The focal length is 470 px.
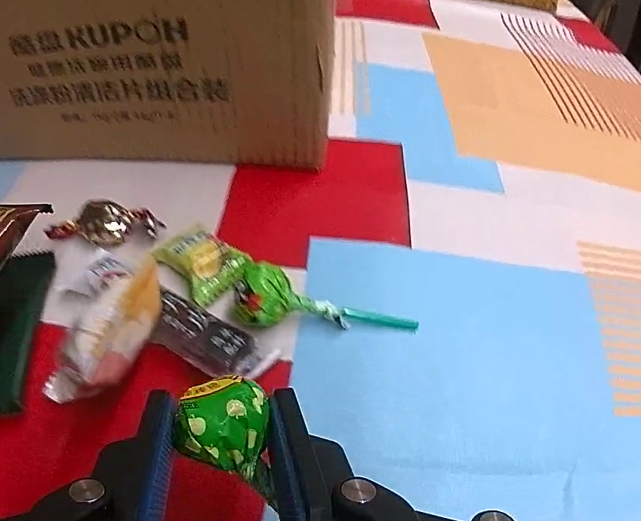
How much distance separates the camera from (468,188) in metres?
0.25

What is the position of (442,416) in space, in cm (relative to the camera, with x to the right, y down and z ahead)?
(4.9, 5.8, 16.9)

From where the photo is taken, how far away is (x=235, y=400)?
0.10 metres

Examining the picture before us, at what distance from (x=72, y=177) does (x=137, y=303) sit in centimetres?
14.5

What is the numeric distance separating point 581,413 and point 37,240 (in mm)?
278

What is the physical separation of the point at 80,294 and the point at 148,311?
67 mm

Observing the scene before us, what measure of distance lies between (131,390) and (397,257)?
13.2cm

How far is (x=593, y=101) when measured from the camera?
1.115 ft

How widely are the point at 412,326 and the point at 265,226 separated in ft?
0.28

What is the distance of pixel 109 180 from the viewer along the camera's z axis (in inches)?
9.53

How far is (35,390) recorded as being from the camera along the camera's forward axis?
16.1 centimetres

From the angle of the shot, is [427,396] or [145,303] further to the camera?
[427,396]

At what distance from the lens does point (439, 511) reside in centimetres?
14.5

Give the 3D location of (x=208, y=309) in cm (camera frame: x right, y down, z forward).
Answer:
(-4.7, 2.1, 19.3)

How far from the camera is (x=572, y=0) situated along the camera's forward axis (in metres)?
0.56

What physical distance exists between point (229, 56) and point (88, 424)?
6.71 inches

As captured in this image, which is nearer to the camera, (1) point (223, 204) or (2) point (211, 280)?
(2) point (211, 280)

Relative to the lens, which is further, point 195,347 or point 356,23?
point 356,23

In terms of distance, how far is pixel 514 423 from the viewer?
168mm

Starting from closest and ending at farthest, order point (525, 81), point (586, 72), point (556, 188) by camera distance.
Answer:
point (556, 188)
point (525, 81)
point (586, 72)

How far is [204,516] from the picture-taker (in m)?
0.14

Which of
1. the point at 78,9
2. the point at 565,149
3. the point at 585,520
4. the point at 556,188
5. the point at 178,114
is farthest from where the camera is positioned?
the point at 565,149

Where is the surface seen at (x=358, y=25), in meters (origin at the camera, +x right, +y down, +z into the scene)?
(0.043, -0.213, 0.388)
